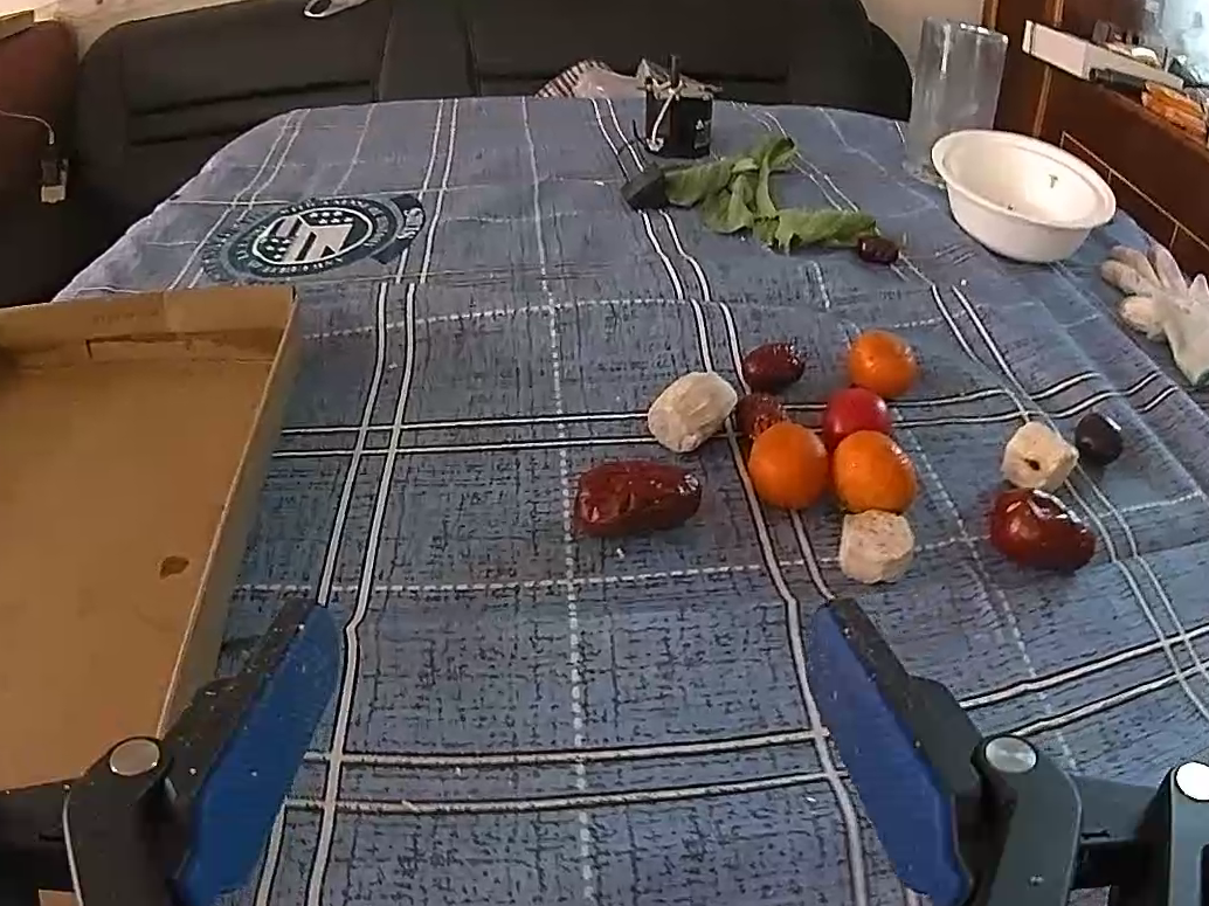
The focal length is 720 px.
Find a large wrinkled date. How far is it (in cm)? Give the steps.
Location: (624, 493)
Endpoints: (575, 499), (700, 499)
Apparent span = 700 - 575 = 125 px
Real span ≈ 4.5 cm
Depth = focal length × real span / apparent span = 720 × 4.5 / 125 = 25.9 cm
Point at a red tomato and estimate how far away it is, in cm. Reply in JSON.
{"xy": [852, 409], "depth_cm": 28.1}
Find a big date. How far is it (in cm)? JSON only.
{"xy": [1034, 531], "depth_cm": 22.4}
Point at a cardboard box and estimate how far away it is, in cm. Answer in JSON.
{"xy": [7, 599], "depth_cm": 20.6}
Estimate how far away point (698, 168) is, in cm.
50.3
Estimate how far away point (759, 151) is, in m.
0.546
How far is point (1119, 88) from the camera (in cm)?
76.4
